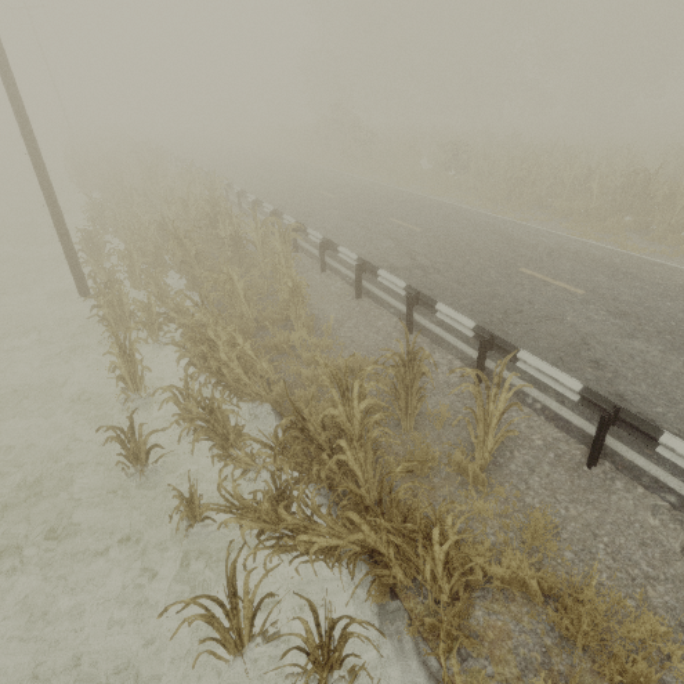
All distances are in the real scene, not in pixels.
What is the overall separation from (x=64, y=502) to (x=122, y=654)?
2707mm

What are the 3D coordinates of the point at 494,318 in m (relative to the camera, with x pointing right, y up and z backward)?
(3.12, 0.51, -9.20)

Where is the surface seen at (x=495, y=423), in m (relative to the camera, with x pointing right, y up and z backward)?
(1.95, -1.02, -5.78)

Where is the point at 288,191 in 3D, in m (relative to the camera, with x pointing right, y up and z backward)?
(-2.57, 7.17, -20.42)

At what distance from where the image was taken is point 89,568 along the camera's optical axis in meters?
5.87

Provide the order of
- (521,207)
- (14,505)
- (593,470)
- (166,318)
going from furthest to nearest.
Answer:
(521,207), (166,318), (14,505), (593,470)

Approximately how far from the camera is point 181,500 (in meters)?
5.33

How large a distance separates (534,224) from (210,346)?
12.6 meters

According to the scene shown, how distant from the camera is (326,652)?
4.18m

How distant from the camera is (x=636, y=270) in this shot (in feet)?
36.5

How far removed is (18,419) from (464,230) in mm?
12834

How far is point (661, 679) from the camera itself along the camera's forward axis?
408cm

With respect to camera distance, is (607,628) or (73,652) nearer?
(607,628)

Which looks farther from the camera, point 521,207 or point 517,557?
point 521,207

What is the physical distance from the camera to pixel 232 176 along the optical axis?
24716 mm

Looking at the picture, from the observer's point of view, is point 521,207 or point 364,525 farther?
point 521,207

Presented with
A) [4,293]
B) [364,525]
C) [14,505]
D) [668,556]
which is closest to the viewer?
[364,525]

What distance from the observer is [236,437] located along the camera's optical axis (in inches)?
267

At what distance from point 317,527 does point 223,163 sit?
1135 inches

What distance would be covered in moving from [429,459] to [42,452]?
6582 mm
